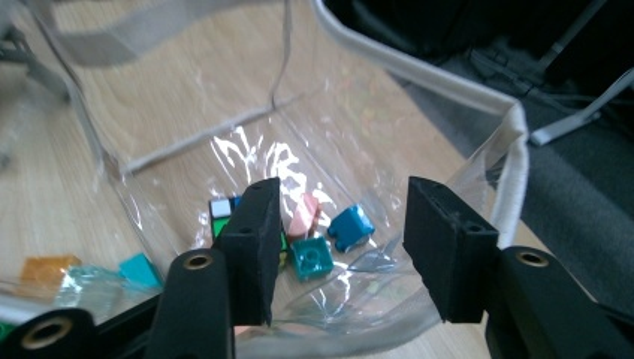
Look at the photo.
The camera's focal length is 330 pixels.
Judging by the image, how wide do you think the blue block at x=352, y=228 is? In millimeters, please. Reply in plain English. Somewhere near 41mm.
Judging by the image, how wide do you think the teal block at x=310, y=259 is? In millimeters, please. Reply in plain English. 35mm or so.
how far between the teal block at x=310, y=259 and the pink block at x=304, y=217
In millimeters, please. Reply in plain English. They're about 38mm apart.
